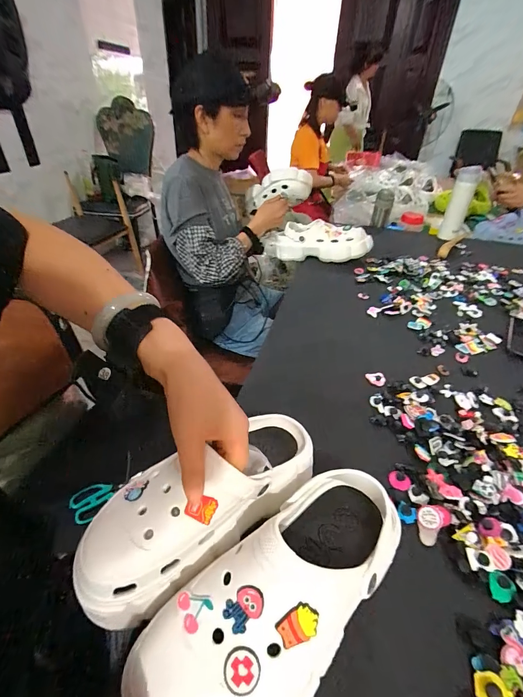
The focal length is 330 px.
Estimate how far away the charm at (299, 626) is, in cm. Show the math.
Edges: (281, 639), (317, 612)
Real size ~ 3.1 cm
Apparent size = sqrt((317 - 281)**2 + (639 - 612)**2) = 45 px
Distance = focal length * real size / apparent size = 330 * 3.1 / 45 = 22.7 cm
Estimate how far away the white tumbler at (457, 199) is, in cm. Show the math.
Edges: (472, 166), (447, 240)
Real size ~ 26.7 cm
Apparent size = sqrt((472 - 447)**2 + (240 - 166)**2) = 78 px
Distance = focal length * real size / apparent size = 330 * 26.7 / 78 = 113.0 cm
